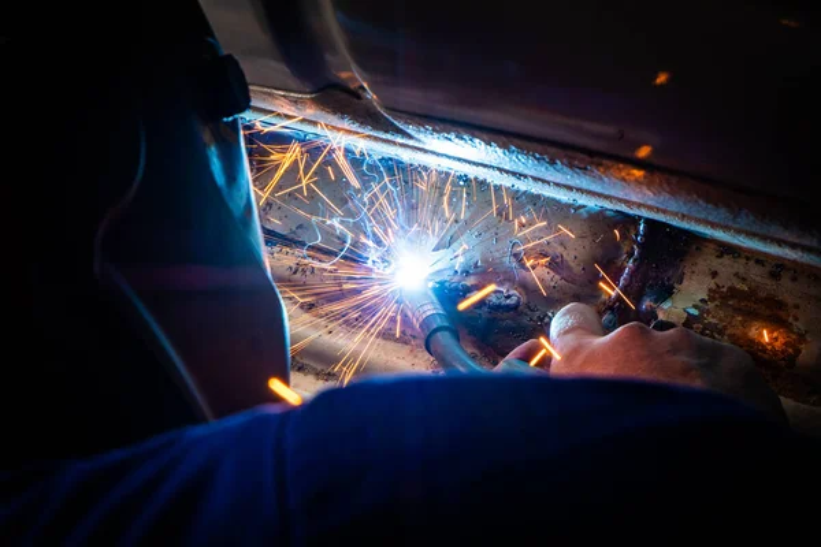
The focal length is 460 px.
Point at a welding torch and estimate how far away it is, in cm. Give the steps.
Position in the image: (446, 335)
Opposite edges: (402, 294), (539, 371)
Size in pixels = √((539 - 402)² + (371 - 294)²) = 157 px
Real size ≈ 10.0 cm
Depth = focal length · real size / size in pixels = 460 · 10.0 / 157 = 29.3 cm
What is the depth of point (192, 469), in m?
0.116
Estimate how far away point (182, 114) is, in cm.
16.4
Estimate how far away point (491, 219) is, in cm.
33.2
